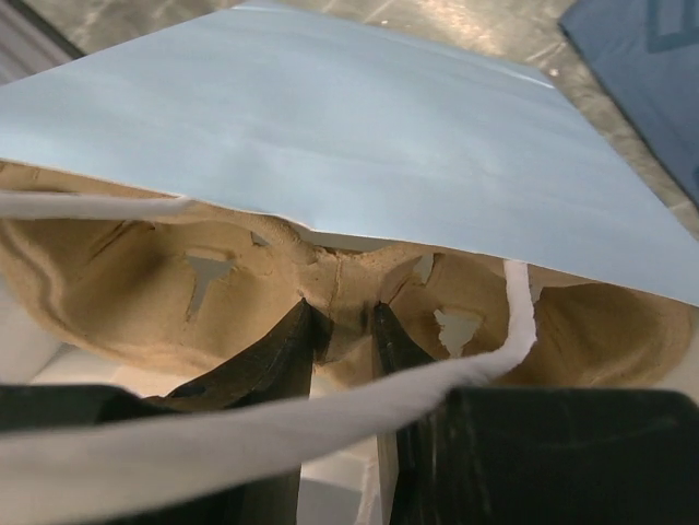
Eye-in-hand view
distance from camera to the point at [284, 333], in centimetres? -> The depth is 11 cm.
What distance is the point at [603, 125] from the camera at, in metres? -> Estimated at 0.33 m.
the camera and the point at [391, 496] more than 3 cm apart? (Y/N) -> Y
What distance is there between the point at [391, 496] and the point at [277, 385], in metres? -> I get 0.03 m.
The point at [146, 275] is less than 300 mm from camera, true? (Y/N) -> Y
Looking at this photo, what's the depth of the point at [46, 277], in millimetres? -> It's about 141 mm away.
